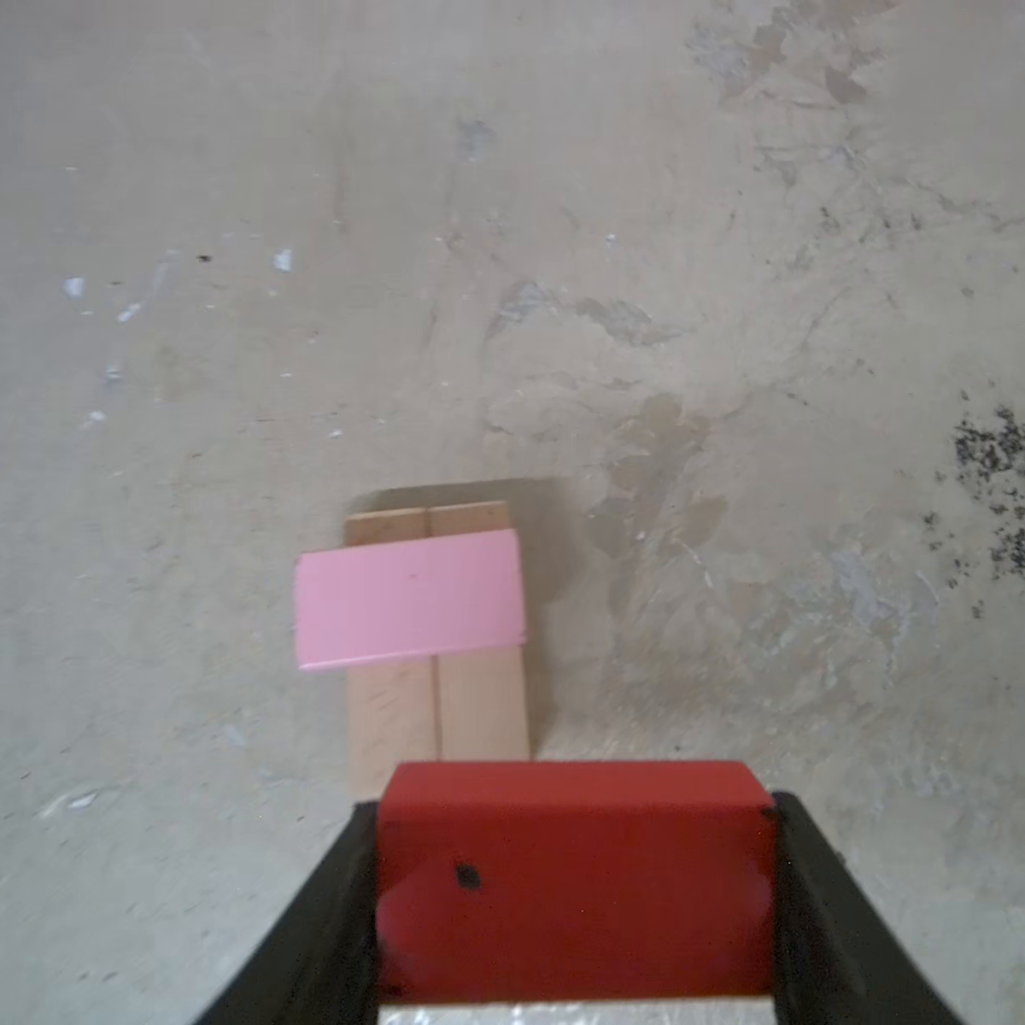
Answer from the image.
Q: How long is the pink block located at (407, 600) please, in centimetres?
A: around 5.9 centimetres
